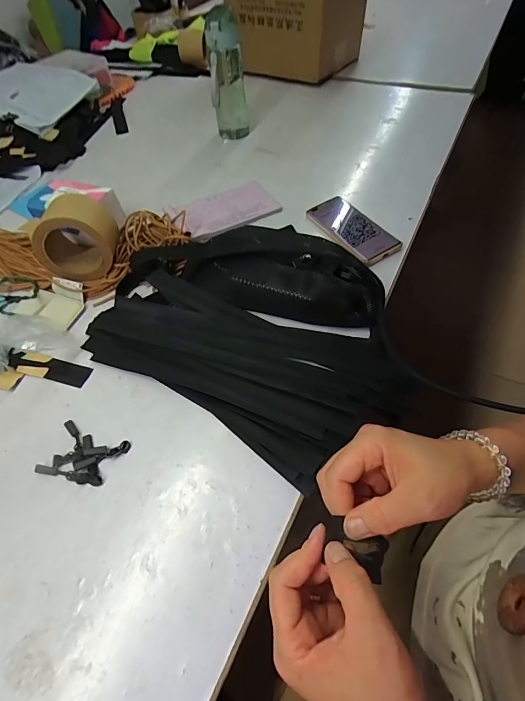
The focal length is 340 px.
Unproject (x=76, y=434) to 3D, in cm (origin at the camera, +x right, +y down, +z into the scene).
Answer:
(-21.9, 9.9, 40.4)

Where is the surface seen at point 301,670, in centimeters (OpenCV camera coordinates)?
(2.2, 18.6, 20.0)

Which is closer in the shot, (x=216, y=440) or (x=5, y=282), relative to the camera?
(x=216, y=440)

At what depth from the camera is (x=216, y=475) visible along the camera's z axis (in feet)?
1.219

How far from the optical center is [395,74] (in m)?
1.668

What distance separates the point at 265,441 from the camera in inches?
15.07

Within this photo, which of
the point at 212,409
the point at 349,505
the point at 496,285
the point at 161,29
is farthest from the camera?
the point at 496,285

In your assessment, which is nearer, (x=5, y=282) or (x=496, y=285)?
(x=5, y=282)

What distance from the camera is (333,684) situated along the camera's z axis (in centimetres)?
19.5

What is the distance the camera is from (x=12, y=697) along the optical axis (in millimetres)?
283

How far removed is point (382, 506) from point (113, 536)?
0.890 ft

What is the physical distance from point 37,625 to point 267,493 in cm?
23.4

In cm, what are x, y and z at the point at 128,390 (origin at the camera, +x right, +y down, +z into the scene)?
(-17.1, 5.2, 43.9)

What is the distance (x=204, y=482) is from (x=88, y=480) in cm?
12.7

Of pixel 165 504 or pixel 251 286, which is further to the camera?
pixel 251 286

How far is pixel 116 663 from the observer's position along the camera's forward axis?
29.2cm

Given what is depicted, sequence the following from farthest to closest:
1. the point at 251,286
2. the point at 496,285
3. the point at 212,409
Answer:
1. the point at 496,285
2. the point at 251,286
3. the point at 212,409

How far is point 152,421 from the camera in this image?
0.415 metres

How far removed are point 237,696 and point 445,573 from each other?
0.285 meters

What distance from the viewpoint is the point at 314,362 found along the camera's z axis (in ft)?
1.447

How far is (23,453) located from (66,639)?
0.641ft

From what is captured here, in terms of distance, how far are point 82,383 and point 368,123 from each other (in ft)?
3.508

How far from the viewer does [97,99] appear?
886 mm
